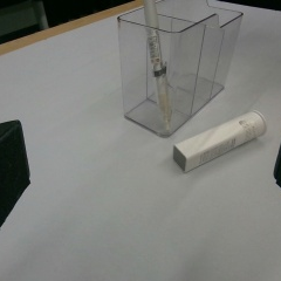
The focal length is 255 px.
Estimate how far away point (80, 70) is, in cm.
36.3
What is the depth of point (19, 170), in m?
0.082
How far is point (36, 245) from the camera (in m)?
0.175
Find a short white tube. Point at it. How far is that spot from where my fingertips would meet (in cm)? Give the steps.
Where the fingertips would meet: pixel (144, 129), depth ≈ 10.8 cm
Short white tube: pixel (219, 142), depth ≈ 21.7 cm
Forward = object depth - fingertip depth = 21.7 - 10.8 = 10.9 cm
Right of the fingertips ≈ 6.9 cm
Down from the fingertips ≈ 0.6 cm
Total distance = √(forward² + right² + down²) = √(10.9² + 6.9² + 0.6²) = 12.9 cm
